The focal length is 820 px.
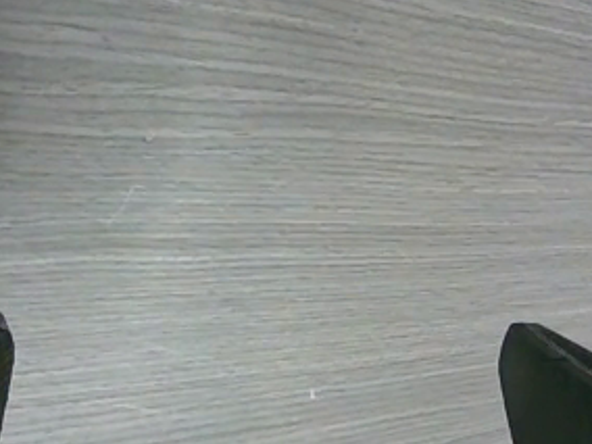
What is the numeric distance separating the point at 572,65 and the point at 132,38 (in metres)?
0.191

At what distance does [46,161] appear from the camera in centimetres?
21.7

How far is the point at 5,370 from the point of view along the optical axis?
146mm

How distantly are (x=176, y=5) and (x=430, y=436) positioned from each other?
0.651ft

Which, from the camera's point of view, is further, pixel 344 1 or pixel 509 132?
pixel 509 132

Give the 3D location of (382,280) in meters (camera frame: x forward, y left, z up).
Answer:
(0.297, -0.031, -0.021)

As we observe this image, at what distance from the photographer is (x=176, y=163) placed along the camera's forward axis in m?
0.240

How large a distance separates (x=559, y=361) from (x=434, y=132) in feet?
0.595

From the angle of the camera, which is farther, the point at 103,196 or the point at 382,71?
the point at 382,71

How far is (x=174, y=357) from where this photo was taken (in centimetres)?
25.3

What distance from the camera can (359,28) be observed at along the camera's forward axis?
26.8 centimetres

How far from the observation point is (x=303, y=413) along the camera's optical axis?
28.8 centimetres

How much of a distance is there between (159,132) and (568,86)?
183mm

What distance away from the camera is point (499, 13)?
0.997 feet

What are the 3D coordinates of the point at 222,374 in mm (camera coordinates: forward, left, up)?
(264, 24, -49)

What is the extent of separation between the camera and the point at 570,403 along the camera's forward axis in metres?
0.119

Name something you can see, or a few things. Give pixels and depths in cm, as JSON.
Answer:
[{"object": "bare table", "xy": [261, 359], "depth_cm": 27.2}]
